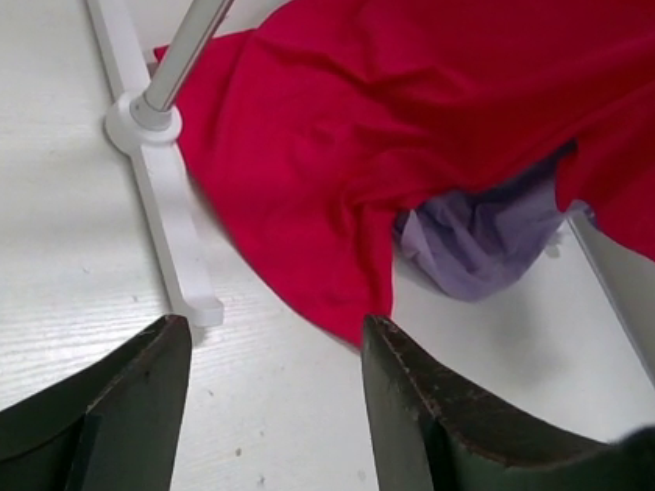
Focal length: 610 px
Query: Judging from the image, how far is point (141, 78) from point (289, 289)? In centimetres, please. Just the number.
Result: 22.2
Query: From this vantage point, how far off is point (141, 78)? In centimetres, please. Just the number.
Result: 52.0
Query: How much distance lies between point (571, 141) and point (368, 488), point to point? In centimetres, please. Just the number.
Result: 35.8
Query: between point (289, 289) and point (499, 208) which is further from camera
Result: point (499, 208)
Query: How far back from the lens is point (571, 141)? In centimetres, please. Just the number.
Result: 57.1
